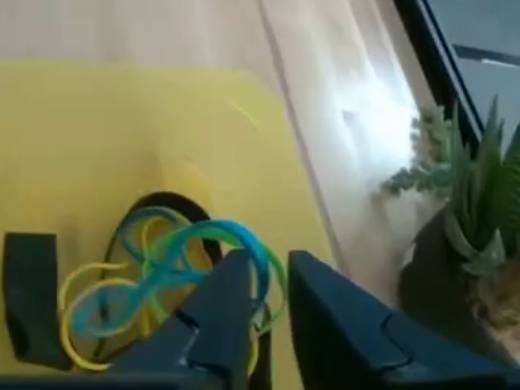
Along the direction of approach, how far does the yellow bin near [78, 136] lie ahead of the tips? Round it. 0.11 m.
For the fingers to point straight at the small potted plant, how much horizontal and vertical travel is needed? Round it. Right 0.11 m, down 0.05 m.
How far to the left or right of where the gripper is pointing is the yellow bin? Round it. Left 0.08 m.
Ignoring left-right and up-down, how far ahead of the fingers along the gripper's pointing direction is the small potted plant? Round it. 0.08 m.
